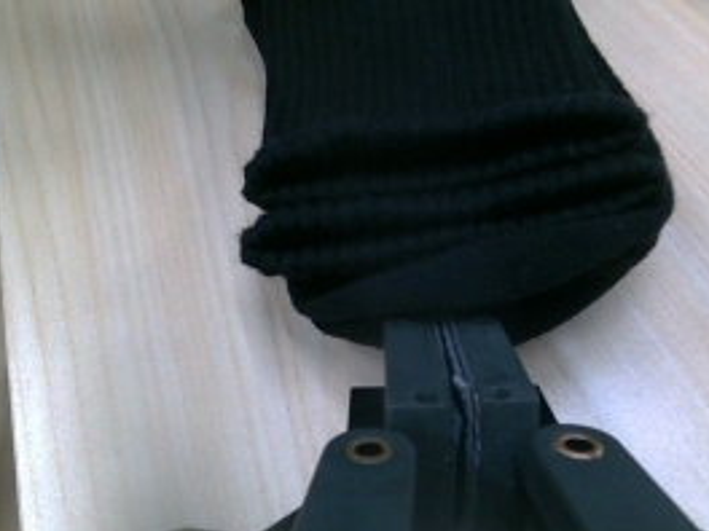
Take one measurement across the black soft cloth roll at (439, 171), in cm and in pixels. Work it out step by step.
True size: about 7.1 cm
Endpoints: (245, 171), (667, 171)
Size in pixels = 667 - 245 = 422 px
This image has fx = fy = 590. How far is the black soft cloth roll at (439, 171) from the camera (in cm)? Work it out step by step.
Distance = focal length * true size / size in pixels = 590 * 7.1 / 422 = 9.9 cm
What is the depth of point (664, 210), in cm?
9.4
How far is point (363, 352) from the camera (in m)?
0.116
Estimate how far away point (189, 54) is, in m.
0.177
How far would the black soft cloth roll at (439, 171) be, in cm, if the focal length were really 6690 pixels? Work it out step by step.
Distance = focal length * true size / size in pixels = 6690 * 7.1 / 422 = 112.6 cm
